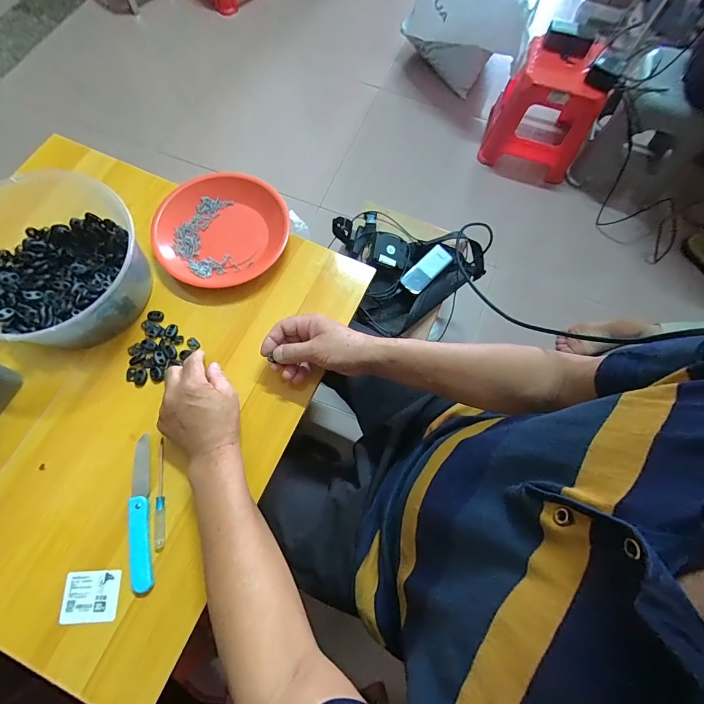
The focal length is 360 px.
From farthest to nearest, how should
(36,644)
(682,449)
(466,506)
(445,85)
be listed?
(445,85)
(36,644)
(466,506)
(682,449)

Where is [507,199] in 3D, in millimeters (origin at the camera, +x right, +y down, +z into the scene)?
(604, -590, 1395)

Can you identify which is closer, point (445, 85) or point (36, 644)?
point (36, 644)

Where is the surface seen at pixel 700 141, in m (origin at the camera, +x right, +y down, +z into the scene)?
(1.133, -0.685, 1.171)

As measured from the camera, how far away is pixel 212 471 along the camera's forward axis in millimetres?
382

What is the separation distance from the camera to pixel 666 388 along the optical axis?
0.248m

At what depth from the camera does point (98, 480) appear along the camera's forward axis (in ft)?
1.445

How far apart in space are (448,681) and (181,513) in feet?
1.084

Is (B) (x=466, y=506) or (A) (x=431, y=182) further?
(A) (x=431, y=182)

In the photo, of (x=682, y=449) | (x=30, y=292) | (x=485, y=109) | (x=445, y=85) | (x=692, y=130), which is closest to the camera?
(x=682, y=449)

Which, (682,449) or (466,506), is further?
(466,506)

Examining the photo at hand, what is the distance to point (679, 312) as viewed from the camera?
1321mm

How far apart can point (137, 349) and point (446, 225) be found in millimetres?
1425

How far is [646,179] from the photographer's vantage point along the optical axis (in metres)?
1.266

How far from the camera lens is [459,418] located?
1.686 feet

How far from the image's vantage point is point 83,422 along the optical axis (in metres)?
0.462

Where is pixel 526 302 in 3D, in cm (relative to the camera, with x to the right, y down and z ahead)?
(71.5, -20.2, 147.1)

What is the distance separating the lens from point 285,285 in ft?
1.782

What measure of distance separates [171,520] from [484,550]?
352mm

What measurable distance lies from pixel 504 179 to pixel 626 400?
1.358 meters

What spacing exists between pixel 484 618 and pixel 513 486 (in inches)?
3.81

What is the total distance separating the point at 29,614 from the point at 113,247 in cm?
45.0

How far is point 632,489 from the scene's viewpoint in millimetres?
212
